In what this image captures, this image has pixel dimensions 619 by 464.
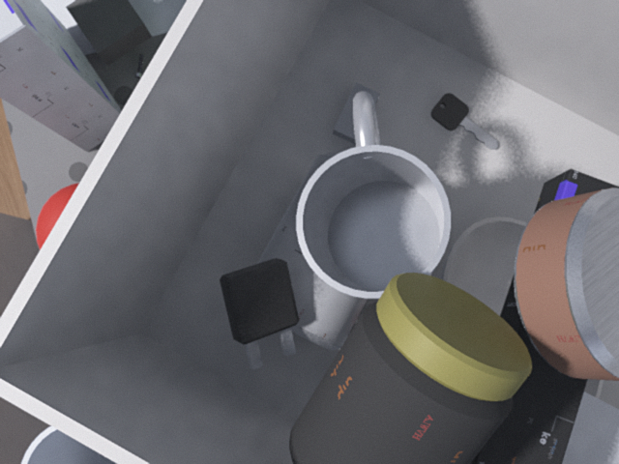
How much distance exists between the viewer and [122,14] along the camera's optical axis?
0.452 meters

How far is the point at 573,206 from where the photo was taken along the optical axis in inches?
10.94

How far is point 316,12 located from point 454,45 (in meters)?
0.103

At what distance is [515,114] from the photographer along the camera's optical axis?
466 millimetres

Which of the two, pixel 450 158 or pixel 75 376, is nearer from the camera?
pixel 75 376

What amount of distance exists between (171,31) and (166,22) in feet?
0.818

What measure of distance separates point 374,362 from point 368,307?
1.29 inches

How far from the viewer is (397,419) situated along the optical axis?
24.1 centimetres

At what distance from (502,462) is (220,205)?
25.3 cm

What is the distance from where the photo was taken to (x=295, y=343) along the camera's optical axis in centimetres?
45.1

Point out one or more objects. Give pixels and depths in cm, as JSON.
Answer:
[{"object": "plug", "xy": [260, 306], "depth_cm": 35.4}, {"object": "block", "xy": [109, 26], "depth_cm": 45.1}]

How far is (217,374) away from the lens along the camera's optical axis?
449mm

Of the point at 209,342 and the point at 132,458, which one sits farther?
the point at 209,342

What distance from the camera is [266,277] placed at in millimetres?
355

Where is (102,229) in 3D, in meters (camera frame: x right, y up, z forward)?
(-0.089, 0.001, 0.273)

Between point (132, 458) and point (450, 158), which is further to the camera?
point (450, 158)

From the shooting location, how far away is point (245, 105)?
1.304ft

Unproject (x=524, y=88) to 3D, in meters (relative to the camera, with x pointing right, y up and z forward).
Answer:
(0.157, 0.105, 0.468)
